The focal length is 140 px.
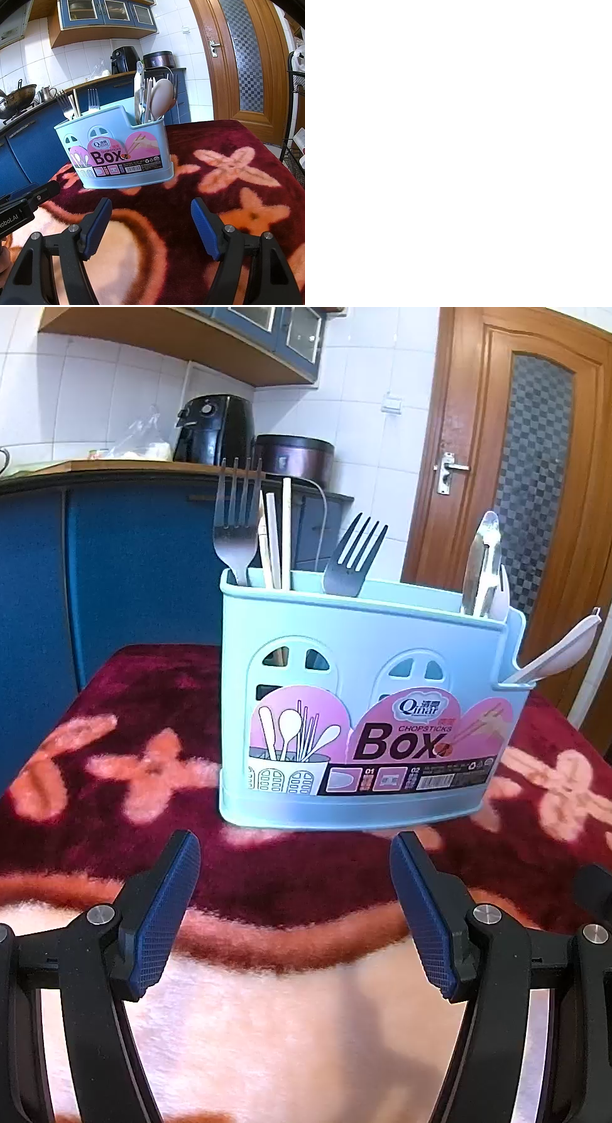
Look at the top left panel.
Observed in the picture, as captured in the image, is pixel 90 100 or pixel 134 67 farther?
pixel 134 67

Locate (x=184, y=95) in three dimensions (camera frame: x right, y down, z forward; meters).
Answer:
(0.347, -0.618, 1.460)

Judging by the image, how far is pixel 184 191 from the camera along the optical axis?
8.18 inches

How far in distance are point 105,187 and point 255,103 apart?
57.89 inches

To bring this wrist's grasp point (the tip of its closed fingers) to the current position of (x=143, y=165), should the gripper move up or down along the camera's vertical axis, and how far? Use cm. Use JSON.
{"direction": "up", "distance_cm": 2.5}

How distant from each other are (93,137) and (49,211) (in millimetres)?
175

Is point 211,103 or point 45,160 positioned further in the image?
point 211,103

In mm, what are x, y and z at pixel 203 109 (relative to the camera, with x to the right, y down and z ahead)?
(575, -500, 1502)

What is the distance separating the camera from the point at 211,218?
83 mm

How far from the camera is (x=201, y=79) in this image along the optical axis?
1332 mm

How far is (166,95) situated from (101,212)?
143 mm

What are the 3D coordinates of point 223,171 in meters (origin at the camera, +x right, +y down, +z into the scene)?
(0.123, 0.031, 0.226)

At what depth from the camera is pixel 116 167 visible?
234mm

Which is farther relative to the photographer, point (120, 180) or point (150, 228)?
point (120, 180)

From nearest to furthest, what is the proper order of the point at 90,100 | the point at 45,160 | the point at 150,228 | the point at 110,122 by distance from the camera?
the point at 150,228
the point at 110,122
the point at 90,100
the point at 45,160

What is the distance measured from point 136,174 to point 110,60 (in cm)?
127.6

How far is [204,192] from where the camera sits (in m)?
0.195

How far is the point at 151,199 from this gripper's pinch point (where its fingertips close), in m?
0.083

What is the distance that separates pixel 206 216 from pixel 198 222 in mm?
13

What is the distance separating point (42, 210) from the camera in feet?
0.704

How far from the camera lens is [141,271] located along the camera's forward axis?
0.110 m

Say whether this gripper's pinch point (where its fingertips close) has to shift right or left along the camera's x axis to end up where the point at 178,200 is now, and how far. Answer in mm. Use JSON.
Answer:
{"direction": "right", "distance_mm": 37}

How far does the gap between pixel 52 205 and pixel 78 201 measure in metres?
0.066

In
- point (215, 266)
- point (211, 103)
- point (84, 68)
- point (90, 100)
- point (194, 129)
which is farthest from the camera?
point (211, 103)

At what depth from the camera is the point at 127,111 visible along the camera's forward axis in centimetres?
24.9

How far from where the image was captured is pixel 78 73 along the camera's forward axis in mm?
1033

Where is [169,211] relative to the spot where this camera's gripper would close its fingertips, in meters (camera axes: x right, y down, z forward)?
(0.024, 0.031, 0.051)
